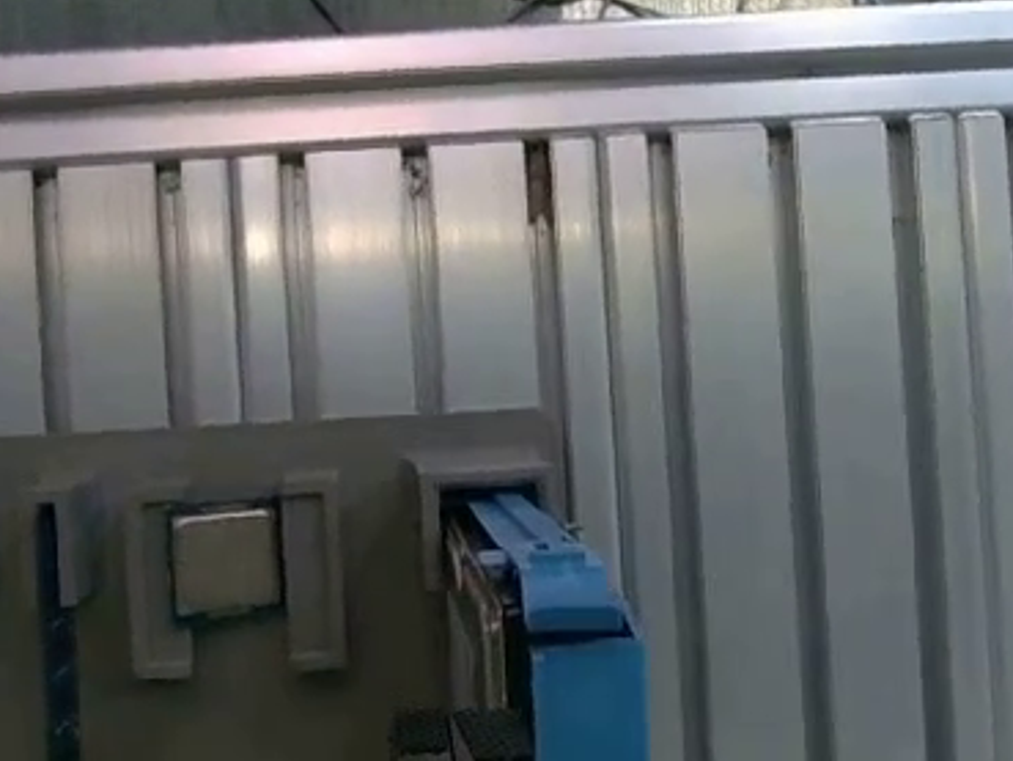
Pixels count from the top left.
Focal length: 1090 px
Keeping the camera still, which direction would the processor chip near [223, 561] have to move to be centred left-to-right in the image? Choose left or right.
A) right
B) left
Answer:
A) right
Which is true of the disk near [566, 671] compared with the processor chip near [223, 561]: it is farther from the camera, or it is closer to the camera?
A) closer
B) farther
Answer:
A) closer
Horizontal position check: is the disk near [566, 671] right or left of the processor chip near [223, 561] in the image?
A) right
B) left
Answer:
A) right
